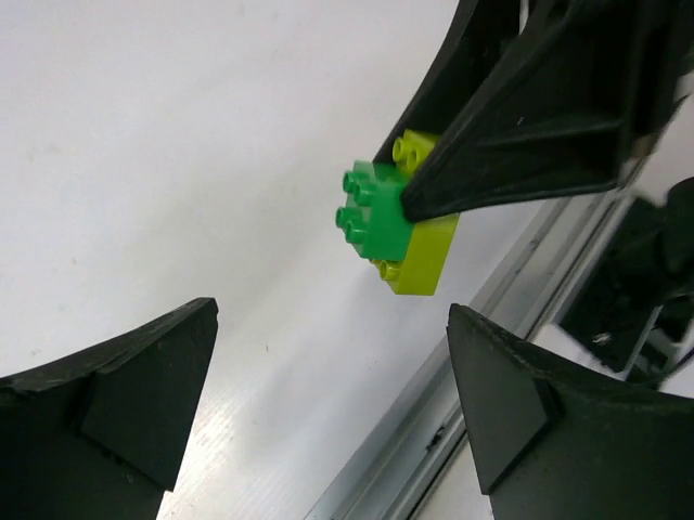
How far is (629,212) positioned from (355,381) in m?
0.351

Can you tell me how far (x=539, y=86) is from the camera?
5.79 inches

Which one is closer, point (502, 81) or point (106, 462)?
point (106, 462)

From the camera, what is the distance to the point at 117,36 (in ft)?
1.457

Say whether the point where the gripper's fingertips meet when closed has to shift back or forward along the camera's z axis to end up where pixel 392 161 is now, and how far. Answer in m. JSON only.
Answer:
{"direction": "forward", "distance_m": 0.039}

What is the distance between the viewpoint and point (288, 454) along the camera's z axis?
33.1 cm

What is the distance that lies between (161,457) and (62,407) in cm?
4.5

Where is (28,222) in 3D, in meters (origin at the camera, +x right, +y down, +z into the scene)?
(-0.272, -0.035, 0.360)

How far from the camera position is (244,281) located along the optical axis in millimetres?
373

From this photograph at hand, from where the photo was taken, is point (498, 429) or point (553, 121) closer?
point (498, 429)

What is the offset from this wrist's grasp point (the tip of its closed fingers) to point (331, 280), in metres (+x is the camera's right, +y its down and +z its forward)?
(-0.008, -0.002, 0.238)

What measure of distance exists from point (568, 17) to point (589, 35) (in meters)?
0.018

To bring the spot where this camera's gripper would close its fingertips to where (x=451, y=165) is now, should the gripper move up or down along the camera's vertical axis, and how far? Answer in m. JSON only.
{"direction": "up", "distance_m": 0.052}

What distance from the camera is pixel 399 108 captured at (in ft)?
1.540

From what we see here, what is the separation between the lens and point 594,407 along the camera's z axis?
0.201 feet

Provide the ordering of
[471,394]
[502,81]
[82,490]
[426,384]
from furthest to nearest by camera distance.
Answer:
[426,384] > [502,81] > [471,394] > [82,490]

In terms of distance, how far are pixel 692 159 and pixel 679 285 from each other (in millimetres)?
255

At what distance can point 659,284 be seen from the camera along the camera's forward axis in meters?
0.366

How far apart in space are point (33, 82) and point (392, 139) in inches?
16.20

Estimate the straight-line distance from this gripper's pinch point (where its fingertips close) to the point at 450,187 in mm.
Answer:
64

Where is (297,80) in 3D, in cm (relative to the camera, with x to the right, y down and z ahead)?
(-5.3, -19.9, 46.0)

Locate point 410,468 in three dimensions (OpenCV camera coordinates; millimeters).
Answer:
(52, 169, 349)

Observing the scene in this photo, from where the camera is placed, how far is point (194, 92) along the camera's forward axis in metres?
0.433

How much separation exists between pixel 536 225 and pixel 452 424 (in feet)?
0.736

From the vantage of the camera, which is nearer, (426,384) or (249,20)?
(426,384)

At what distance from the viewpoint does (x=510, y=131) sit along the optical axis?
153mm

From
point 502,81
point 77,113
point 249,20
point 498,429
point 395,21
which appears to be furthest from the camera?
point 395,21
